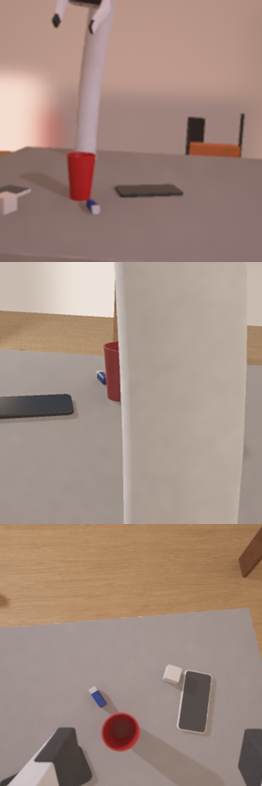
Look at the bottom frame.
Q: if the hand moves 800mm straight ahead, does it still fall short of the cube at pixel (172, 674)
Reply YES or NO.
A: NO
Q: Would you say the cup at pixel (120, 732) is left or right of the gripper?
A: Left
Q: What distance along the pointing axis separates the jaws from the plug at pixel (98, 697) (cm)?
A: Roughly 31.8cm
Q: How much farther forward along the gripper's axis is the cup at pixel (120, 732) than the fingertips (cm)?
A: Roughly 29.9cm
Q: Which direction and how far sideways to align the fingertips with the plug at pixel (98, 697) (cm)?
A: Left: 13.2cm
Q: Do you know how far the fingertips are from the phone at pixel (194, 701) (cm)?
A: Roughly 39.6cm
